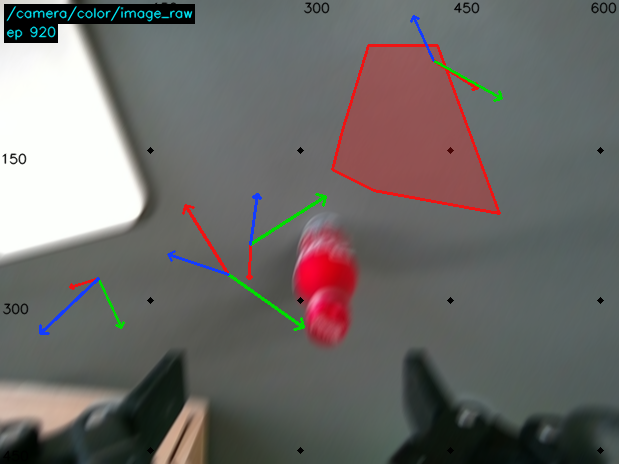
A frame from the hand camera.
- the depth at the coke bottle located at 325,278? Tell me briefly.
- 25.2 centimetres, roughly.
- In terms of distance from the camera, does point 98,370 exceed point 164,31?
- yes
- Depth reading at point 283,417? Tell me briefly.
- 46.1 centimetres from the camera.
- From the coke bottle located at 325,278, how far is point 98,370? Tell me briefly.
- About 35.5 centimetres apart.
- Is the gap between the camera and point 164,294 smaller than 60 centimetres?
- yes
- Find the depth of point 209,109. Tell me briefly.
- That's 36.9 centimetres.
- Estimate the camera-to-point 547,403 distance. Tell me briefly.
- Its depth is about 45.7 centimetres.
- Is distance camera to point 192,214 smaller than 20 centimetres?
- no
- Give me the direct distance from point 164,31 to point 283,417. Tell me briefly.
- Roughly 44.8 centimetres.
